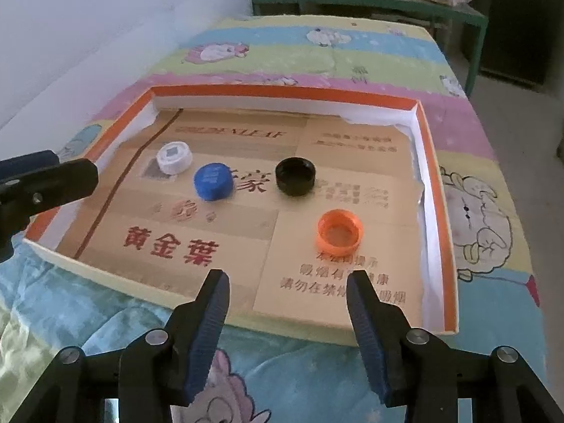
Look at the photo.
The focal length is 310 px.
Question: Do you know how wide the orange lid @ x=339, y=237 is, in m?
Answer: Just about 0.030 m.

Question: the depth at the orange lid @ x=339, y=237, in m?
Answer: The orange lid @ x=339, y=237 sits about 0.203 m away.

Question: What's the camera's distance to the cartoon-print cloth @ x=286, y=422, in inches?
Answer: Around 5.0 in.

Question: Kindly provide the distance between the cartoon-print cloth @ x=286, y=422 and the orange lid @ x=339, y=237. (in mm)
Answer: roughly 121 mm

